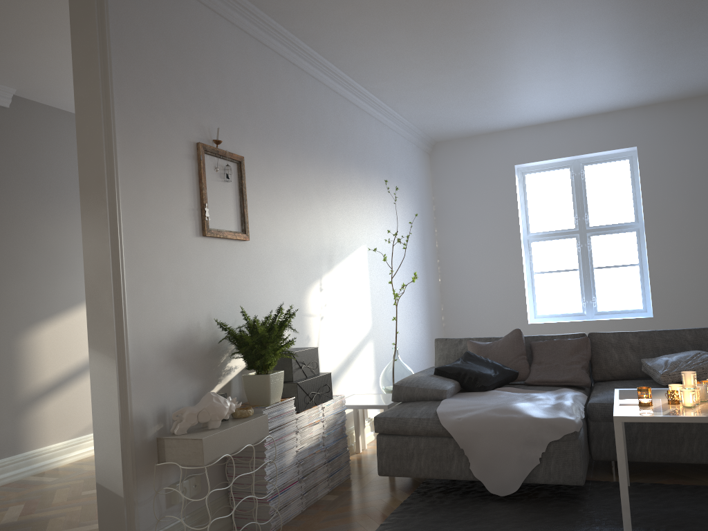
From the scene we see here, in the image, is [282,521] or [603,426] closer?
[282,521]

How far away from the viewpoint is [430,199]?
687 cm

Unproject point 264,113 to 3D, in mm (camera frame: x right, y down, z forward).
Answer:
(-538, -969, 3681)

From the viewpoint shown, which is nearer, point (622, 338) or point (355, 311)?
point (622, 338)

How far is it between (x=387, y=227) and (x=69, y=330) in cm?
276

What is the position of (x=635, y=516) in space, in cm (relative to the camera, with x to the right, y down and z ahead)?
(127, 109, 277)

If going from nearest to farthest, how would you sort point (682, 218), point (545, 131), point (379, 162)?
point (379, 162) → point (682, 218) → point (545, 131)

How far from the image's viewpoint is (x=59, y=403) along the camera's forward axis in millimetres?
4680

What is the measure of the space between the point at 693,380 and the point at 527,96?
3.51m

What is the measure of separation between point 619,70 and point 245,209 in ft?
11.4

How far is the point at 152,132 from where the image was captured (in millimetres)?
2758

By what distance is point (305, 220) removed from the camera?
160 inches

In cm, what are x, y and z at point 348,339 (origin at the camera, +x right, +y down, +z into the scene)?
(-4, 47, 451)

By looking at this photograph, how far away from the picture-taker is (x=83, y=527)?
3187 millimetres

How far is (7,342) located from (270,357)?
7.97 ft

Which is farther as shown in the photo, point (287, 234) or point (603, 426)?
point (287, 234)

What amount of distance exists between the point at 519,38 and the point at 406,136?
2.08 meters

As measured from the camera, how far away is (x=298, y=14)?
3.64 meters

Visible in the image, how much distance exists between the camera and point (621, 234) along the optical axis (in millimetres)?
6413

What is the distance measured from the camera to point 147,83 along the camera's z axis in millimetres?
2756

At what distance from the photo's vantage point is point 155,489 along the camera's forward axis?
259 centimetres

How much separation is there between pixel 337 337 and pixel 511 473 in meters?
1.66

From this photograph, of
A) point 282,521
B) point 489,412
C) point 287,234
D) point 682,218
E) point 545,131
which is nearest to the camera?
point 282,521
